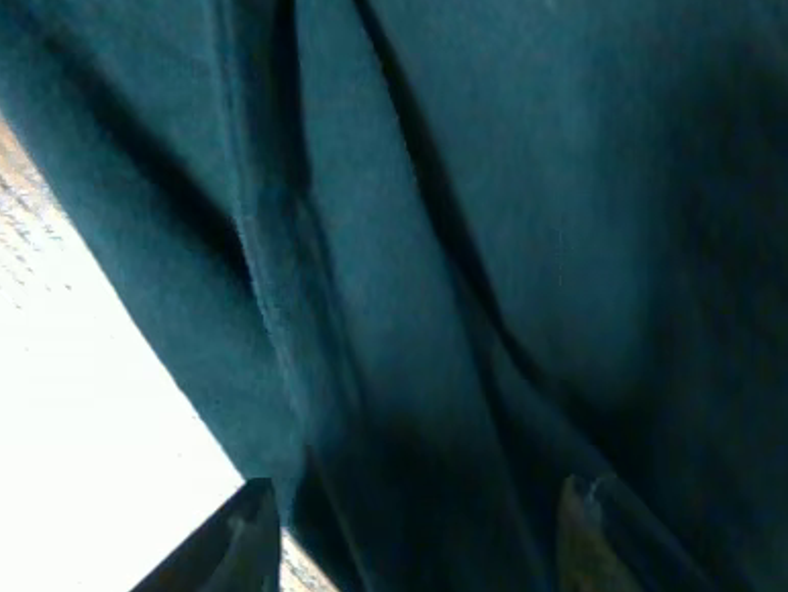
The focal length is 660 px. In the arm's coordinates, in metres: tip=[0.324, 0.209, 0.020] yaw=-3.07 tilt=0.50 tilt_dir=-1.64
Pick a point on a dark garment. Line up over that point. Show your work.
Dark garment: pixel (554, 199)
Spot straight below the gripper: (403, 489)
Error right in the image: about 0.028 m
Error up in the image: about 0.053 m
Image right, in the arm's axes = (cos(yaw), sin(yaw)) = (cos(-3.07), sin(-3.07)) = (-0.997, -0.072)
Image up, in the arm's axes = (-sin(yaw), cos(yaw)) = (0.072, -0.997)
Move = error right * image right + error up * image up = 0.028 * (-0.997, -0.072) + 0.053 * (0.072, -0.997) = (-0.024, -0.055) m
New position = tip + move = (0.324, 0.209) + (-0.024, -0.055) = (0.300, 0.154) m
Length of the move = sqrt((-0.024)^2 + (-0.055)^2) = 0.060 m
Lined up before the move (within 0.02 m)? 0.060 >= 0.02, so no
